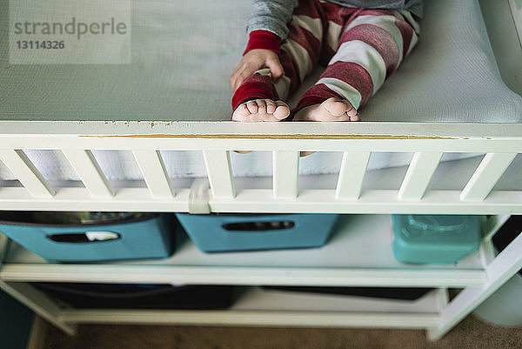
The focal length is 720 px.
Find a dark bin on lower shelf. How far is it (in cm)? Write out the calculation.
Location: (139, 295)
Edge pixels: (35, 285), (233, 298)
Apparent span = √((233 − 35)² + (298 − 285)²) = 198 px
Real span ≈ 40.1 cm
Depth = focal length × real span ÷ apparent span = 720 × 40.1 ÷ 198 = 145.8 cm
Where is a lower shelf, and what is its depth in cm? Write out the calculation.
Location: (286, 311)
Edge pixels: (62, 316), (445, 303)
Apparent span = √((445 − 62)² + (316 − 303)²) = 383 px
Real span ≈ 81.0 cm
Depth = focal length × real span ÷ apparent span = 720 × 81.0 ÷ 383 = 152.3 cm
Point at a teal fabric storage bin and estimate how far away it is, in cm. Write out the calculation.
Location: (256, 231)
Edge pixels: (186, 231), (331, 229)
Apparent span = √((331 − 186)² + (231 − 229)²) = 145 px
Real span ≈ 26.1 cm
Depth = focal length × real span ÷ apparent span = 720 × 26.1 ÷ 145 = 129.6 cm
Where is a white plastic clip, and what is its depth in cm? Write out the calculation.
Location: (199, 197)
Edge pixels: (198, 213), (200, 178)
Apparent span = √((200 − 198)² + (213 − 178)²) = 35 px
Real span ≈ 5.3 cm
Depth = focal length × real span ÷ apparent span = 720 × 5.3 ÷ 35 = 109.0 cm
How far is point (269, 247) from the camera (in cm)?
135.0
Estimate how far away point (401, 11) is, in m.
1.22
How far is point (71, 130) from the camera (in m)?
0.93
